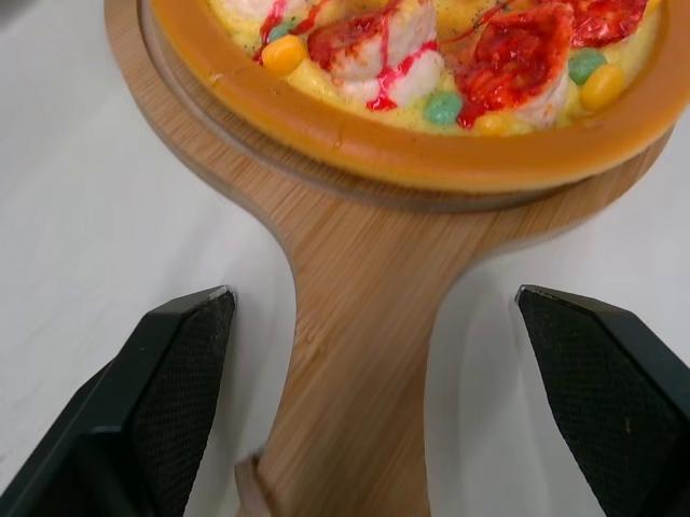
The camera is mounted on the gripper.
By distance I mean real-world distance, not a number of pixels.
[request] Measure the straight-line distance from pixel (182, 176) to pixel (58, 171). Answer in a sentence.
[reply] Measured in 3D, the distance from pixel (182, 176) to pixel (58, 171) is 34 mm.
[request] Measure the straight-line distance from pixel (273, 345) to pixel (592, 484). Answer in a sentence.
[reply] Measured in 3D, the distance from pixel (273, 345) to pixel (592, 484) is 71 mm.
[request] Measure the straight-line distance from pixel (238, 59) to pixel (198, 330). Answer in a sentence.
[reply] Measured in 3D, the distance from pixel (238, 59) to pixel (198, 330) is 66 mm.
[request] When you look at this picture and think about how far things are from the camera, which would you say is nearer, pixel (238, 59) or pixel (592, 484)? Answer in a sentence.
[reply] Of pixel (238, 59) and pixel (592, 484), the camera is closer to pixel (592, 484).
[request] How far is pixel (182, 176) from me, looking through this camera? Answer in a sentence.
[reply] Looking through the camera, pixel (182, 176) is about 121 mm away.
